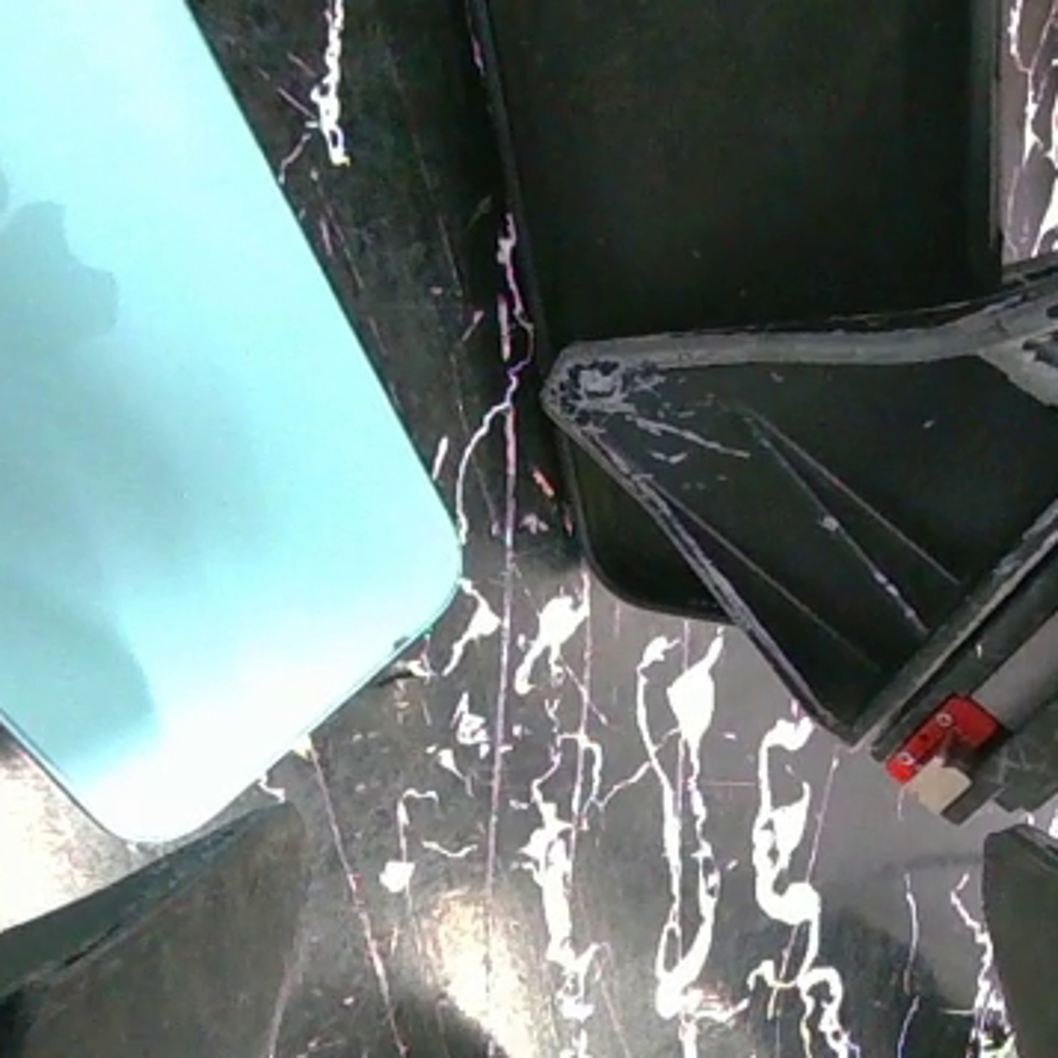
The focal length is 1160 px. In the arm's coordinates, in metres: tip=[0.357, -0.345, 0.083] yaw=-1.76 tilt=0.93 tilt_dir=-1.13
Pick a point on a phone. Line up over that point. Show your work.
Phone: at (40, 360)
Where the gripper would land: (347, 706)
Offset right in the image ~ -0.042 m
Offset up in the image ~ 0.060 m
Image right, in the arm's axes = (cos(yaw), sin(yaw)) = (cos(-1.76), sin(-1.76)) = (-0.188, -0.982)
Image up, in the arm's axes = (-sin(yaw), cos(yaw)) = (0.982, -0.188)
Move = offset right * image right + offset up * image up = -0.042 * (-0.188, -0.982) + 0.060 * (0.982, -0.188) = (0.067, 0.030) m
New position = tip + move = (0.357, -0.345) + (0.067, 0.030) = (0.424, -0.315) m
Distance to move = sqrt(0.067**2 + 0.030**2) = 0.073 m
Lined up before moving (within 0.02 m)? 0.073 >= 0.02, so no
